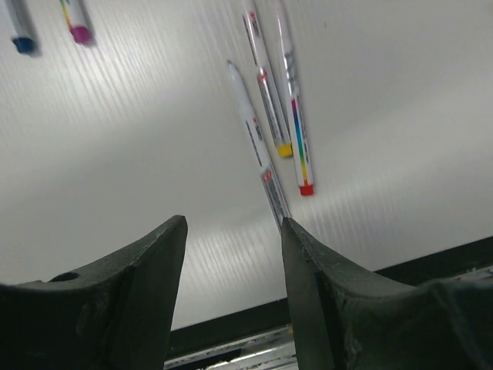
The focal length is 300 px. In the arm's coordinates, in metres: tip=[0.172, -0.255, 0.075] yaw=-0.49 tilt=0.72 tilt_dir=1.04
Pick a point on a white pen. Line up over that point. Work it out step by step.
White pen: at (267, 173)
Spot straight below the gripper: (245, 201)
Offset right in the image ≈ 0.014 m
Offset up in the image ≈ 0.020 m
Image right, in the arm's axes = (cos(yaw), sin(yaw)) = (cos(-0.49), sin(-0.49)) = (0.882, -0.471)
Image up, in the arm's axes = (-sin(yaw), cos(yaw)) = (0.471, 0.882)
Move = offset right × image right + offset up × image up = 0.014 × (0.882, -0.471) + 0.020 × (0.471, 0.882) = (0.022, 0.011) m
Target = tip + move = (0.172, -0.255) + (0.022, 0.011) = (0.194, -0.244) m
Distance to move = √(0.022² + 0.011²) = 0.025 m
Lined up before moving (within 0.02 m)? 0.025 ≥ 0.02, so no
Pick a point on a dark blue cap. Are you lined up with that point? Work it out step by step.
Dark blue cap: at (25, 44)
Spot straight below the gripper: (245, 201)
Offset right in the image ≈ -0.139 m
Offset up in the image ≈ 0.101 m
Image right, in the arm's axes = (cos(yaw), sin(yaw)) = (cos(-0.49), sin(-0.49)) = (0.882, -0.471)
Image up, in the arm's axes = (-sin(yaw), cos(yaw)) = (0.471, 0.882)
Move = offset right × image right + offset up × image up = -0.139 × (0.882, -0.471) + 0.101 × (0.471, 0.882) = (-0.075, 0.155) m
Target = tip + move = (0.172, -0.255) + (-0.075, 0.155) = (0.097, -0.100) m
Distance to move = √((-0.075)² + 0.155²) = 0.172 m
Lined up (within 0.02 m)? 0.172 ≥ 0.02, so no
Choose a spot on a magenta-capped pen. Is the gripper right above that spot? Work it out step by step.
Magenta-capped pen: at (75, 22)
Spot straight below the gripper: (245, 201)
Offset right in the image ≈ -0.105 m
Offset up in the image ≈ 0.114 m
Image right, in the arm's axes = (cos(yaw), sin(yaw)) = (cos(-0.49), sin(-0.49)) = (0.882, -0.471)
Image up, in the arm's axes = (-sin(yaw), cos(yaw)) = (0.471, 0.882)
Move = offset right × image right + offset up × image up = -0.105 × (0.882, -0.471) + 0.114 × (0.471, 0.882) = (-0.039, 0.150) m
Target = tip + move = (0.172, -0.255) + (-0.039, 0.150) = (0.133, -0.105) m
Distance to move = √((-0.039)² + 0.150²) = 0.155 m
Lined up (within 0.02 m)? 0.155 ≥ 0.02, so no
